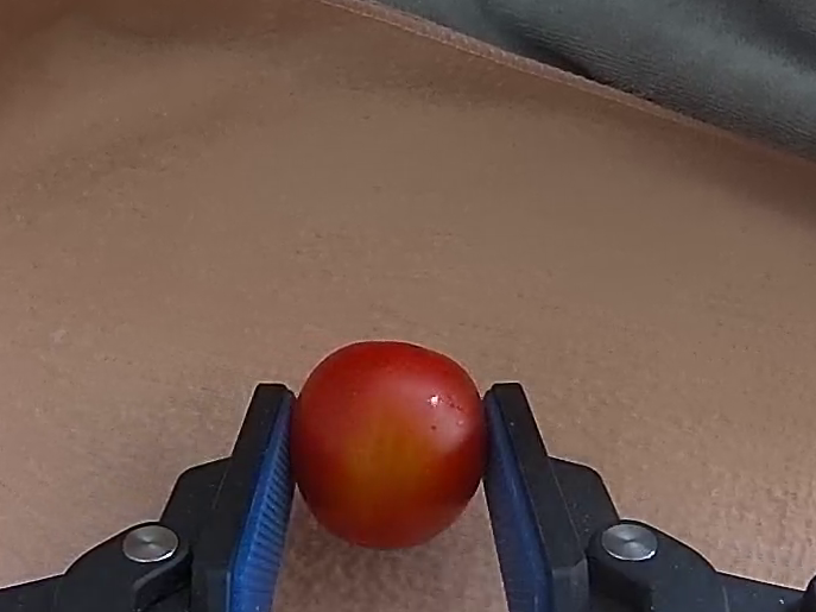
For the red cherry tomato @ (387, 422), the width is 3 centimetres.
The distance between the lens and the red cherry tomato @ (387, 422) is 10 centimetres.
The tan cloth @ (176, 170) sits 17 centimetres from the camera.
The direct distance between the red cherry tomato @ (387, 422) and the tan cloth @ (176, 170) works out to 9 centimetres.
